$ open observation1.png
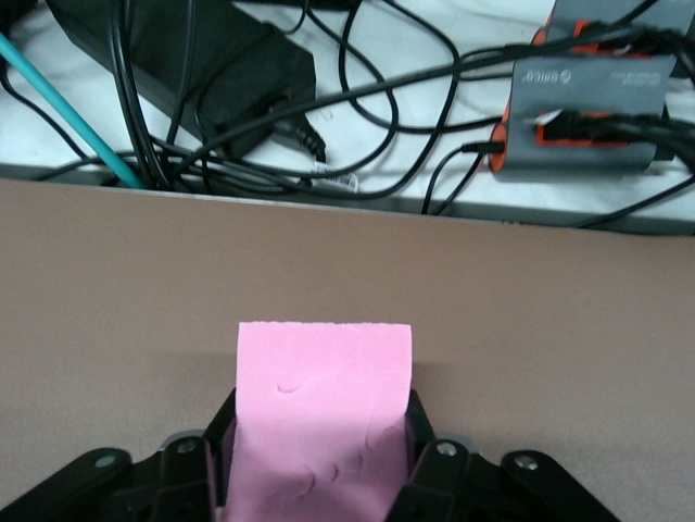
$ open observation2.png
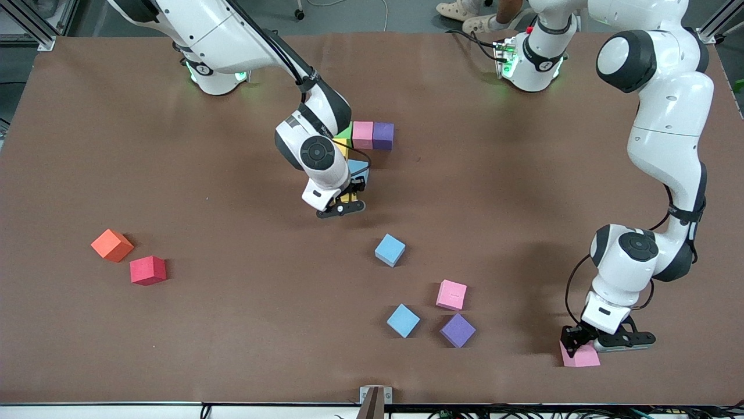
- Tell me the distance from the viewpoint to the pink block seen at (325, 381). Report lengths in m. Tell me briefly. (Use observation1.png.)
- 0.138 m.
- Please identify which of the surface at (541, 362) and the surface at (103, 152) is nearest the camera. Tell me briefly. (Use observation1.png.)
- It's the surface at (541, 362).
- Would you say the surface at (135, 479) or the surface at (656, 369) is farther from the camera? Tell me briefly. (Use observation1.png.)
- The surface at (656, 369).
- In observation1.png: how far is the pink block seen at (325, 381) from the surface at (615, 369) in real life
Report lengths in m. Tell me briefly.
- Somewhere around 0.157 m.
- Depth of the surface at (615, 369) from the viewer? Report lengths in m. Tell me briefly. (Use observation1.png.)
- Around 0.208 m.
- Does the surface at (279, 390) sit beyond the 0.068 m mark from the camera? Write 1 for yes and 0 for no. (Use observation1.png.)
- 1
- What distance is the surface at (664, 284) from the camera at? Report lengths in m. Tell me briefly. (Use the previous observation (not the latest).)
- About 0.230 m.
